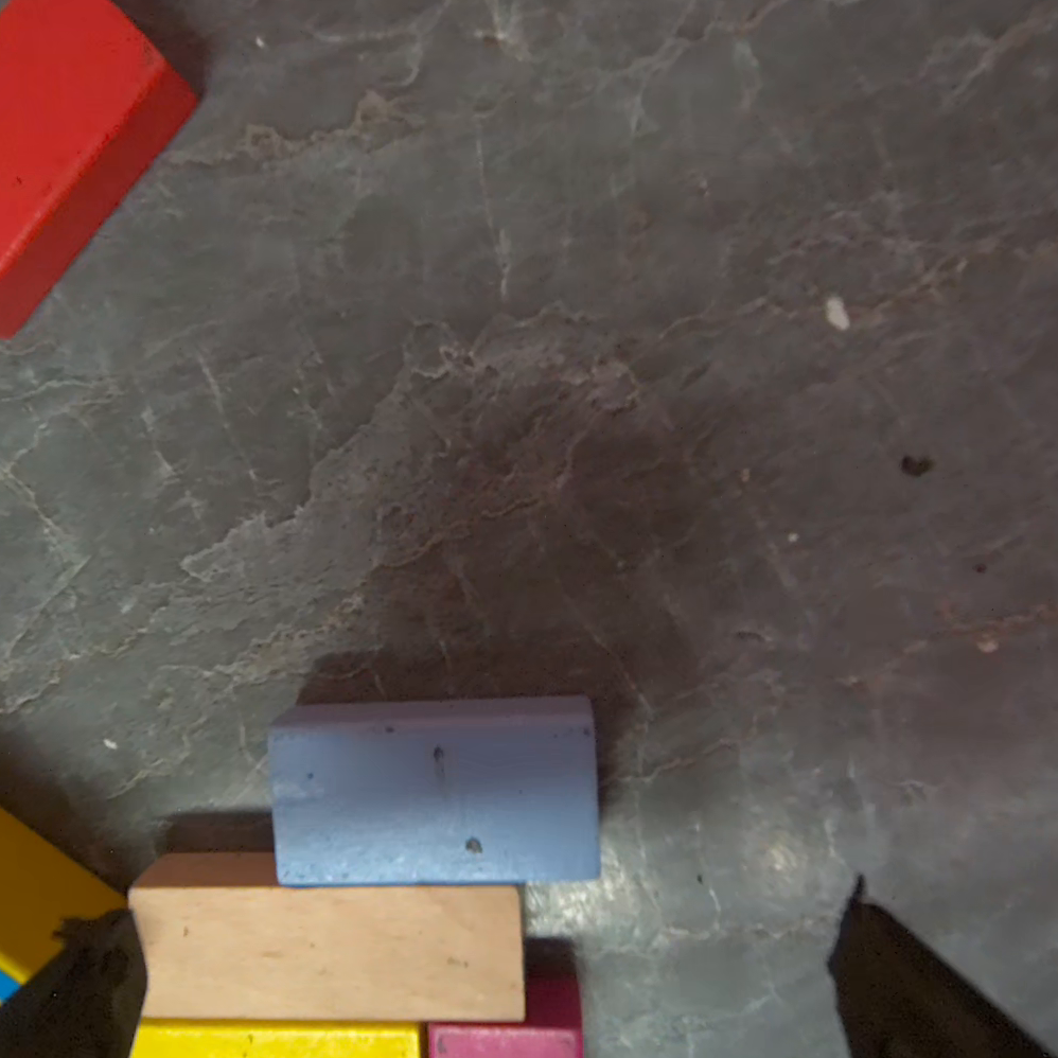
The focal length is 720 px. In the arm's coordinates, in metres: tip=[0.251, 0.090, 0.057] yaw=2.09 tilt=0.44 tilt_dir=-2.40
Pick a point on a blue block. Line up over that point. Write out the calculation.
Blue block: at (419, 792)
Where the gripper would land: (504, 848)
Error right in the picture ≈ -0.016 m
Error up in the picture ≈ 0.009 m
Picture right, in the arm's axes = (cos(yaw), sin(yaw)) = (cos(2.09), sin(2.09)) = (-0.496, 0.868)
Picture up, in the arm's axes = (-sin(yaw), cos(yaw)) = (-0.868, -0.496)
Move = error right × picture right + error up × picture up = -0.016 × (-0.496, 0.868) + 0.009 × (-0.868, -0.496) = (0.000, -0.018) m
New position = tip + move = (0.251, 0.090) + (0.000, -0.018) = (0.251, 0.072) m
Length of the move = √(0.000² + (-0.018)²) = 0.018 m
Lined up already (within 0.02 m)? 0.018 < 0.02, so yes
